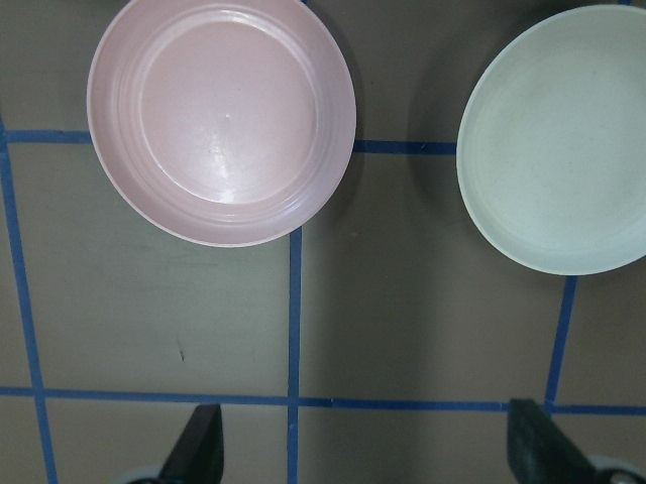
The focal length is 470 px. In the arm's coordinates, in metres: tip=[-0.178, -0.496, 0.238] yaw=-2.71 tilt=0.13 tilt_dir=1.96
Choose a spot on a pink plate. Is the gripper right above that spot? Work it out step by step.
Pink plate: at (223, 111)
Going straight down, the gripper lands at: (343, 241)
Gap right in the picture ~ -0.093 m
Gap up in the picture ~ 0.109 m
Picture right, in the arm's axes = (cos(yaw), sin(yaw)) = (cos(-2.71), sin(-2.71)) = (-0.908, -0.418)
Picture up, in the arm's axes = (-sin(yaw), cos(yaw)) = (0.418, -0.908)
Move = gap right * picture right + gap up * picture up = -0.093 * (-0.908, -0.418) + 0.109 * (0.418, -0.908) = (0.130, -0.060) m
Goal = tip + move = (-0.178, -0.496) + (0.130, -0.060) = (-0.048, -0.556) m
Distance to move = sqrt(0.130**2 + (-0.060)**2) = 0.143 m
Lined up (within 0.02 m)? 0.143 >= 0.02, so no
